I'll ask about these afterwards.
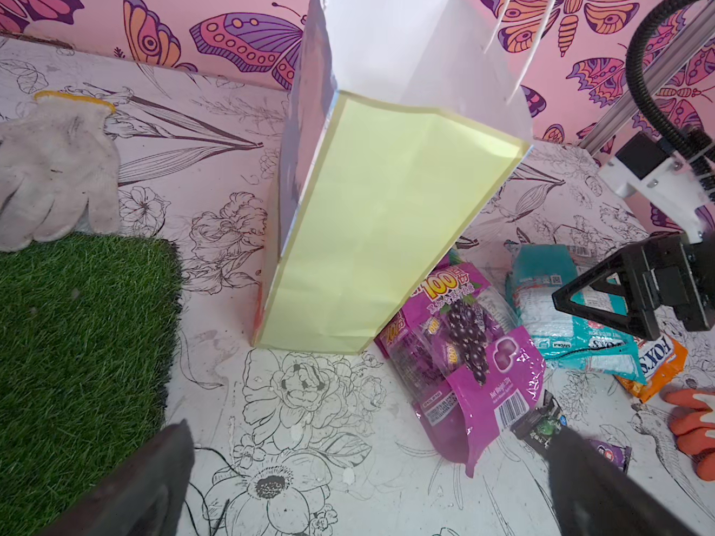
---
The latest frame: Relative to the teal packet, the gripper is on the left.
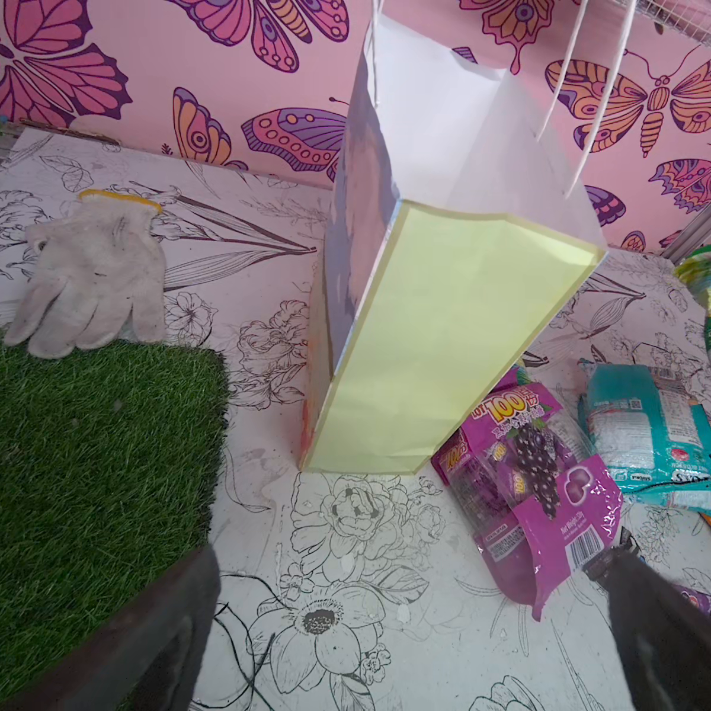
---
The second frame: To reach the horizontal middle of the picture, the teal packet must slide left.
